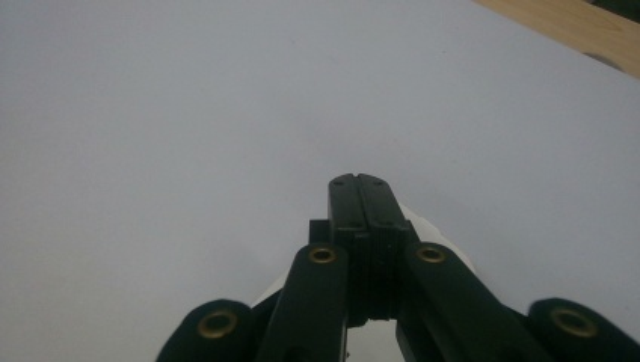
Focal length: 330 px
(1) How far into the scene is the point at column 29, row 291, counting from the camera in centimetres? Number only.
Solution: 17.0
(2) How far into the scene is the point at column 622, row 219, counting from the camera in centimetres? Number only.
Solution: 19.0
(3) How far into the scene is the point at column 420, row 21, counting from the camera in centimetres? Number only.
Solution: 27.1
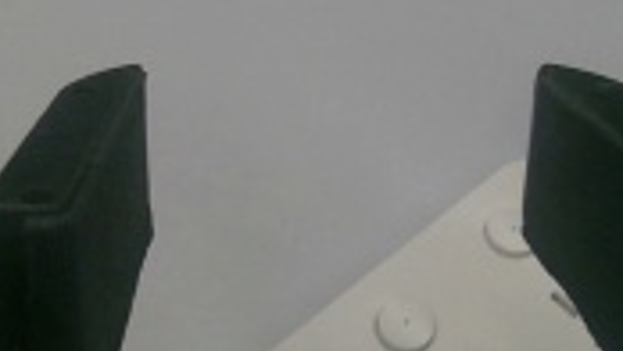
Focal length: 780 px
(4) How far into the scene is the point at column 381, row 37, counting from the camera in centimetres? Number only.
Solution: 31.1
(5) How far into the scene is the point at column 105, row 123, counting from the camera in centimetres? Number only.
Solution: 8.2
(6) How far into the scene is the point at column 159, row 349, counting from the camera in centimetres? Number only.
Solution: 22.7
